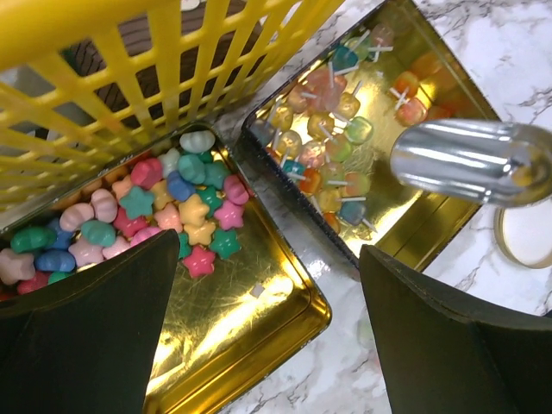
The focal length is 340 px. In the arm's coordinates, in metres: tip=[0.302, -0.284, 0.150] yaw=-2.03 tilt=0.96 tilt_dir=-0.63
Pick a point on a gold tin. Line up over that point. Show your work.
Gold tin: pixel (236, 321)
Where the gripper would land: (235, 244)
Gap right in the image ~ 0.003 m
Gap up in the image ~ -0.062 m
Image right, in the arm's axes = (cos(yaw), sin(yaw)) = (cos(-2.03), sin(-2.03)) = (-0.443, -0.896)
Image up, in the arm's axes = (-sin(yaw), cos(yaw)) = (0.896, -0.443)
Move = gap right * image right + gap up * image up = 0.003 * (-0.443, -0.896) + (-0.062) * (0.896, -0.443) = (-0.057, 0.025) m
Target = tip + move = (0.302, -0.284) + (-0.057, 0.025) = (0.245, -0.259) m
Length of the move = sqrt((-0.057)**2 + 0.025**2) = 0.062 m
Lined up before the move (within 0.02 m)? 0.062 >= 0.02, so no
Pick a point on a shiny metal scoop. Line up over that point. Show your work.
Shiny metal scoop: pixel (479, 161)
Where the gripper would land: (235, 244)
Gap right in the image ~ 0.148 m
Gap up in the image ~ 0.053 m
Image right, in the arm's axes = (cos(yaw), sin(yaw)) = (cos(-2.03), sin(-2.03)) = (-0.443, -0.896)
Image up, in the arm's axes = (-sin(yaw), cos(yaw)) = (0.896, -0.443)
Move = gap right * image right + gap up * image up = 0.148 * (-0.443, -0.896) + 0.053 * (0.896, -0.443) = (-0.018, -0.156) m
Target = tip + move = (0.302, -0.284) + (-0.018, -0.156) = (0.284, -0.440) m
Length of the move = sqrt((-0.018)**2 + (-0.156)**2) = 0.157 m
Lined up before the move (within 0.02 m)? 0.157 >= 0.02, so no
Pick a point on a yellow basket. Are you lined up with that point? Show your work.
Yellow basket: pixel (50, 167)
Where the gripper would land: (235, 244)
Gap right in the image ~ -0.104 m
Gap up in the image ~ 0.043 m
Image right, in the arm's axes = (cos(yaw), sin(yaw)) = (cos(-2.03), sin(-2.03)) = (-0.443, -0.896)
Image up, in the arm's axes = (-sin(yaw), cos(yaw)) = (0.896, -0.443)
Move = gap right * image right + gap up * image up = -0.104 * (-0.443, -0.896) + 0.043 * (0.896, -0.443) = (0.085, 0.074) m
Target = tip + move = (0.302, -0.284) + (0.085, 0.074) = (0.387, -0.210) m
Length of the move = sqrt(0.085**2 + 0.074**2) = 0.113 m
Lined up (within 0.02 m)? 0.113 >= 0.02, so no
